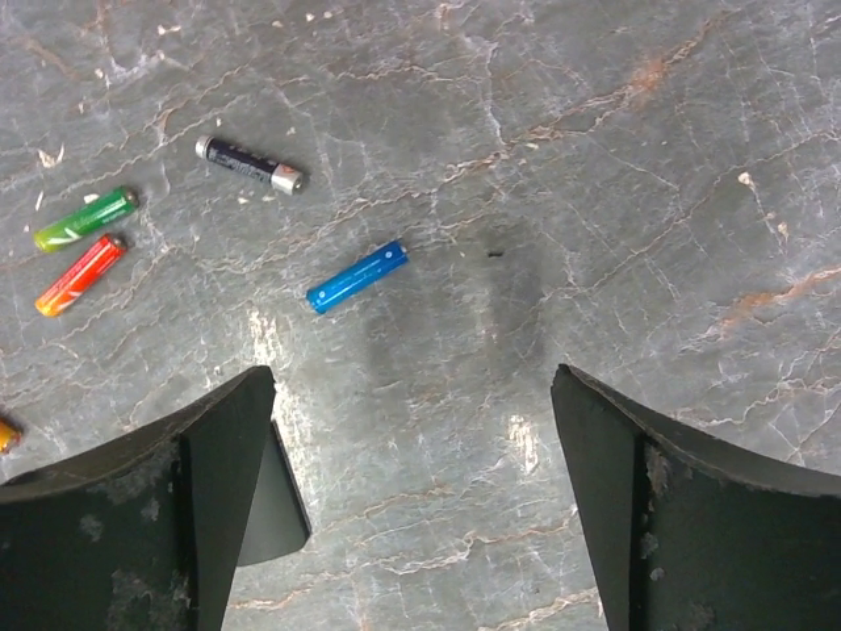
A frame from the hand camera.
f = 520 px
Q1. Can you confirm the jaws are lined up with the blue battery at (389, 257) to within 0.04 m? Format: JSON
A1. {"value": true}

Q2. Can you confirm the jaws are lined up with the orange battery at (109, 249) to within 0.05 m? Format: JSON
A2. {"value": false}

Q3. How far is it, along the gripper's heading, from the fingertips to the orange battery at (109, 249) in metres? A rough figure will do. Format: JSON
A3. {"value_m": 0.07}

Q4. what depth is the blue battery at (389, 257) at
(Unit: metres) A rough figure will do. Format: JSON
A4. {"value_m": 0.20}

